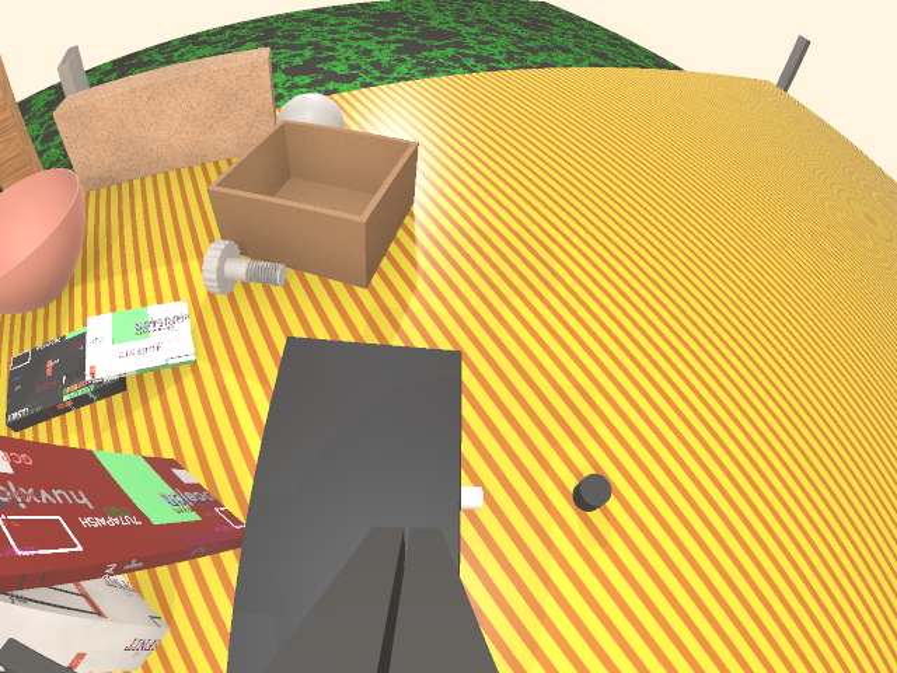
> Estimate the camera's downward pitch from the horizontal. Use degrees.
53
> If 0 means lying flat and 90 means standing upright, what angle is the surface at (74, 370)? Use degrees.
0
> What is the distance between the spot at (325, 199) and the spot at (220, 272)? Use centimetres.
12.6
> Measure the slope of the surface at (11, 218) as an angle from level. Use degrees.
69
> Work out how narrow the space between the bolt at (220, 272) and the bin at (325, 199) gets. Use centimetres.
1.1
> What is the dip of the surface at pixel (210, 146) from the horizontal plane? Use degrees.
90
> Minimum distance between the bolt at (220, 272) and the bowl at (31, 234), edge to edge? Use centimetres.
11.8
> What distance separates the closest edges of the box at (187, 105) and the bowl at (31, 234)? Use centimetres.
6.5
